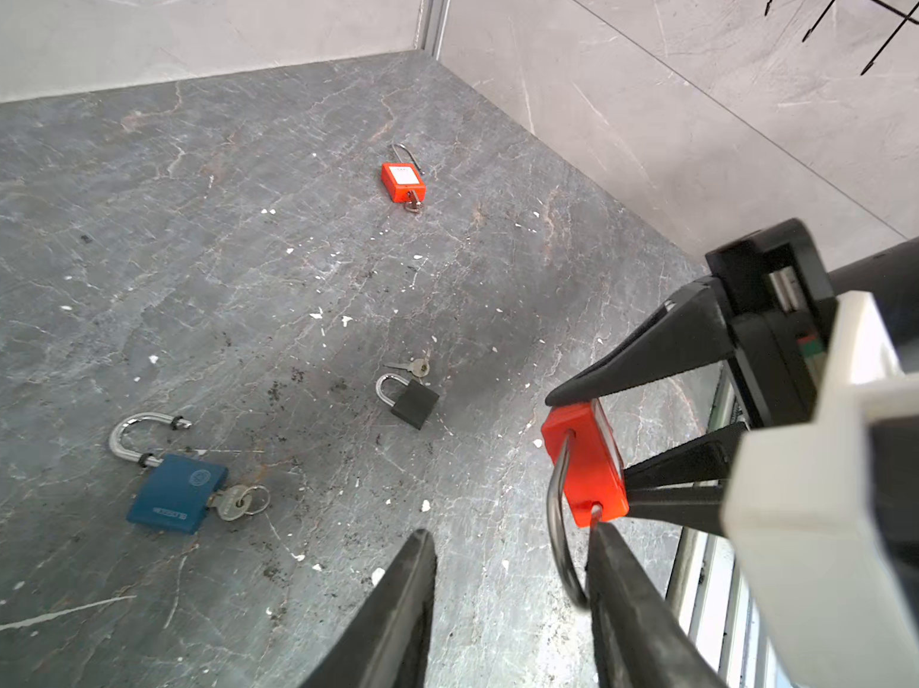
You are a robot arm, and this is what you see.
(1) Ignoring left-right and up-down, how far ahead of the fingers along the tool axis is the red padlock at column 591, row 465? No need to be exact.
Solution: Roughly 2in ahead of the tips.
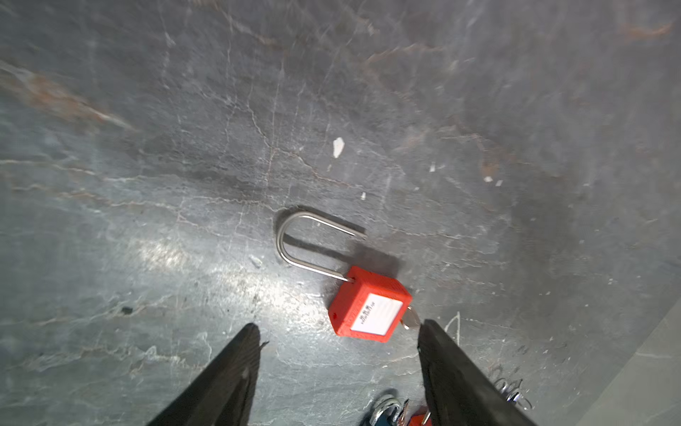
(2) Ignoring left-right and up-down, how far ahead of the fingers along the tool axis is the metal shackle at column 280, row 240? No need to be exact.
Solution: Roughly 2in ahead of the tips.
